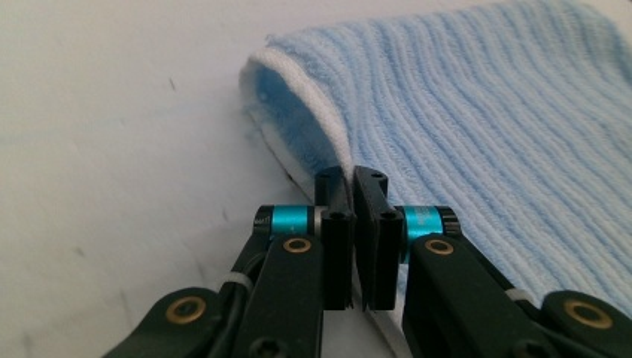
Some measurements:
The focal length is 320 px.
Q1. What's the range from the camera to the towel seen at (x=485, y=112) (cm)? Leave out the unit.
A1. 16.8

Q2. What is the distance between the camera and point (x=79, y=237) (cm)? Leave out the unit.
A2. 8.9

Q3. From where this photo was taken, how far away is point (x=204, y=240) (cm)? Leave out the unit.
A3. 9.8

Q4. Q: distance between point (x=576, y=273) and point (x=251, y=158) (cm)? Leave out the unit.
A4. 13.4

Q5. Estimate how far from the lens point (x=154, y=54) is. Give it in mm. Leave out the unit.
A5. 128

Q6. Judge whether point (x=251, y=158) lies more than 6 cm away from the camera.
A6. Yes.

